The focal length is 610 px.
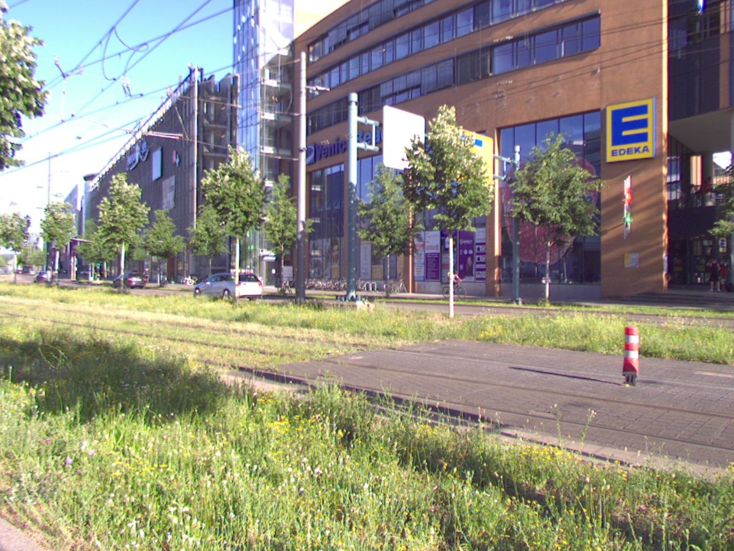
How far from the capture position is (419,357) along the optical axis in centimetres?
1163

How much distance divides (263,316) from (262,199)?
23.6 ft

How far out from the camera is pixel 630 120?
31862 mm

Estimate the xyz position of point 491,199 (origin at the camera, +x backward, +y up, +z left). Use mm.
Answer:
(-17269, 2086, -3571)

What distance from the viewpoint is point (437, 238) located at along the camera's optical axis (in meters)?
42.2

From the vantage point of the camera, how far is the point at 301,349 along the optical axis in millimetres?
13007

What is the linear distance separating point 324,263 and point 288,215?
39.1ft

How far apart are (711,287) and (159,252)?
44.0 metres

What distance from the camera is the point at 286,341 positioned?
14559 mm

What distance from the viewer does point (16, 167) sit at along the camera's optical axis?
32.0 ft

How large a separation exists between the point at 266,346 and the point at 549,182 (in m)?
18.8

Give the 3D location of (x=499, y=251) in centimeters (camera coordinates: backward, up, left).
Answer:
(-3836, 145, -835)

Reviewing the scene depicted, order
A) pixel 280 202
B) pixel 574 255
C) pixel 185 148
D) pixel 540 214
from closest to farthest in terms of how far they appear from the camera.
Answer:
pixel 540 214, pixel 574 255, pixel 280 202, pixel 185 148

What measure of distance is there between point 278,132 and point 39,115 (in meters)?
53.6

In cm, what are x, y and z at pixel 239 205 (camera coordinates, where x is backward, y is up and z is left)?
(-2493, 277, 516)

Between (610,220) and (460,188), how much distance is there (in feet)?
62.4

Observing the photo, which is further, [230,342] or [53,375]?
[230,342]

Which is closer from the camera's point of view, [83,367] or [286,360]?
[83,367]

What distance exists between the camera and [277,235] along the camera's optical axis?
41744mm

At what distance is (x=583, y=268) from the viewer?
39.4m

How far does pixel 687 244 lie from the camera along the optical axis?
35262mm

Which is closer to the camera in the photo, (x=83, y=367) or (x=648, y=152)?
(x=83, y=367)

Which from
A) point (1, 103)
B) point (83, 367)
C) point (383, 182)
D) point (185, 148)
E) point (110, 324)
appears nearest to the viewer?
point (1, 103)
